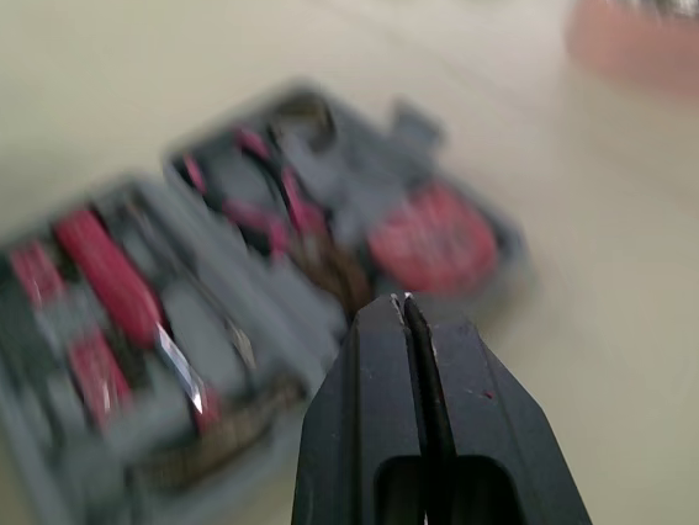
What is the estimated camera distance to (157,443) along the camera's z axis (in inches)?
8.00

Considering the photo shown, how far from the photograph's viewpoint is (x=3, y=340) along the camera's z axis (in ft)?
0.829

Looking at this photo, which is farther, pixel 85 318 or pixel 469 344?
pixel 85 318

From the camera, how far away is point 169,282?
0.261 metres

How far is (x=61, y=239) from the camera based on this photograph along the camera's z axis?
277mm

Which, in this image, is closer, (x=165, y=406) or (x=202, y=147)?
(x=165, y=406)

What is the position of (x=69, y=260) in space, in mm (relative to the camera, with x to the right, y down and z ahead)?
(-157, -1, 272)

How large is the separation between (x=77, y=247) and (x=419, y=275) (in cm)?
19.1

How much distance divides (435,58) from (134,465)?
341mm

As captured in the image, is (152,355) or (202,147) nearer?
(152,355)

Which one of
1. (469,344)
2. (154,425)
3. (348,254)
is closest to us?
(469,344)

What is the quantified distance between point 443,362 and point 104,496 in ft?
0.625

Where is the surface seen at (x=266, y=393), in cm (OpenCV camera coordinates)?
(-3.7, 5.9, 21.5)

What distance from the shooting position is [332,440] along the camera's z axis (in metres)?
0.060

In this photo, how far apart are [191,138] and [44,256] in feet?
0.406

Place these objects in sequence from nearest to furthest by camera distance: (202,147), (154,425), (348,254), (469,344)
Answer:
(469,344)
(154,425)
(348,254)
(202,147)

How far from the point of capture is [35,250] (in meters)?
0.273

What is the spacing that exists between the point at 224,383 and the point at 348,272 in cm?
8.0

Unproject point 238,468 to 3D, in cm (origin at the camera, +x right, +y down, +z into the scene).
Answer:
(-4.5, 8.4, 19.5)

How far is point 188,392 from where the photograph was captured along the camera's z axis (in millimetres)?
218

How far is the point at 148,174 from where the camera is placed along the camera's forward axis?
324 mm

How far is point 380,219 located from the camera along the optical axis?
0.879ft
